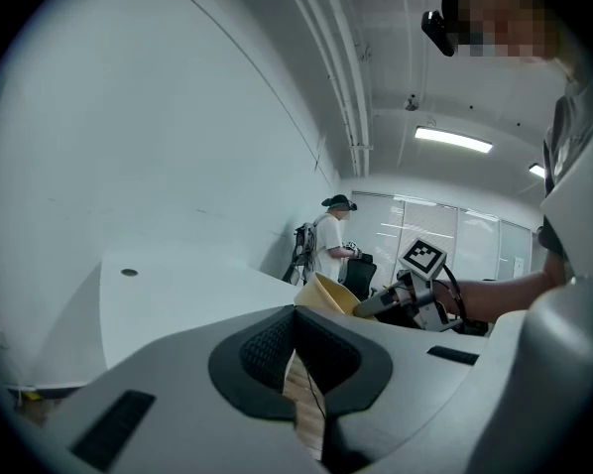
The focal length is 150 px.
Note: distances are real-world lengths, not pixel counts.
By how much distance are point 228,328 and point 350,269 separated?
9.777 feet

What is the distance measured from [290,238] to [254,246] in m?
0.61

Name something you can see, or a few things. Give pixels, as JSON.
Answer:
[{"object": "container", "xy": [325, 294]}]

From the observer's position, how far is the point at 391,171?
298.5 cm

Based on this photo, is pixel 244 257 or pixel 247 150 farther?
pixel 244 257

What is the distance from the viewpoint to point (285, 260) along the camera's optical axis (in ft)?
5.66

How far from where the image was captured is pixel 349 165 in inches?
133.90

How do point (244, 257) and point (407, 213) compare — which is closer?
point (244, 257)

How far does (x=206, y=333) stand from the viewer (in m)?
0.07

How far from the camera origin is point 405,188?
9.307 feet

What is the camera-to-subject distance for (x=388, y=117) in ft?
7.83

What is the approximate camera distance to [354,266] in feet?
9.05

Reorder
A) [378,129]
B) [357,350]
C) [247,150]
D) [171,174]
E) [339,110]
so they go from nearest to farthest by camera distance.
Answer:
[357,350]
[171,174]
[247,150]
[339,110]
[378,129]

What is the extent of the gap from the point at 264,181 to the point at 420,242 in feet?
3.79

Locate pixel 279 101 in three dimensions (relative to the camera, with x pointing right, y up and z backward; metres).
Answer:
(-0.155, 1.245, -1.092)

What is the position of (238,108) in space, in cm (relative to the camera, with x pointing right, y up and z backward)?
(-38.1, 85.3, -77.3)

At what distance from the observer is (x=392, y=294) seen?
0.23 metres

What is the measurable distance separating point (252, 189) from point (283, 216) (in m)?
0.52
